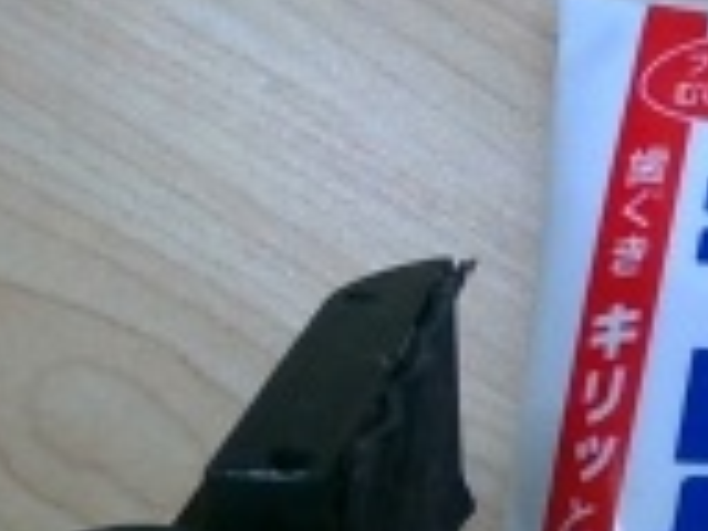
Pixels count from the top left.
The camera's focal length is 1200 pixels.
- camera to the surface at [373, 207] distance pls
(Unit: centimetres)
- approx. 15.1 centimetres
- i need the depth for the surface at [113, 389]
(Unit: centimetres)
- approx. 15.3 centimetres
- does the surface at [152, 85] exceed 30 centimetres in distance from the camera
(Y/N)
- N
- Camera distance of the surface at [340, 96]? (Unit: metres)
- approx. 0.157 metres
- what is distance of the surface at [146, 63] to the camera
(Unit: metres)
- approx. 0.166 metres
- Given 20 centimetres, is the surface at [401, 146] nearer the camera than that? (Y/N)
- Y
